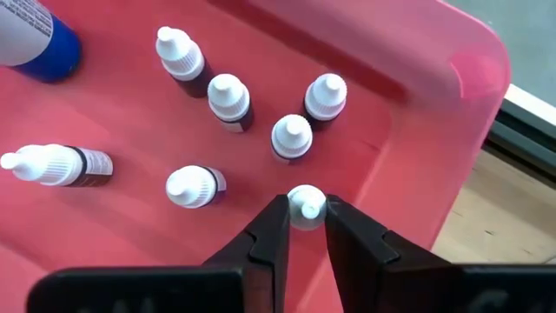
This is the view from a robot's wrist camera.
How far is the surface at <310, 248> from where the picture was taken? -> 14.2 cm.
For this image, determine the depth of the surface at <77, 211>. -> 14.6 cm.
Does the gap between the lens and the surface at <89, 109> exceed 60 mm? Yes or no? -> Yes.
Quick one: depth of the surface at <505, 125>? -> 14.0 cm.
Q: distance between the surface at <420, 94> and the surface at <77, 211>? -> 18.4 cm.
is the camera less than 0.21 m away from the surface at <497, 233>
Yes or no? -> Yes.
